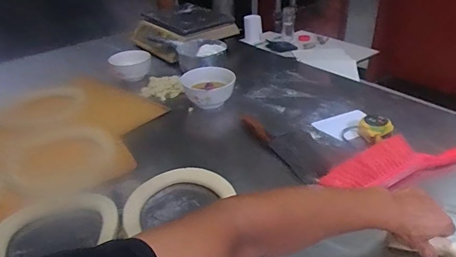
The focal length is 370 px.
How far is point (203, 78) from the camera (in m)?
1.002
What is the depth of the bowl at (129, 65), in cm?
122.1
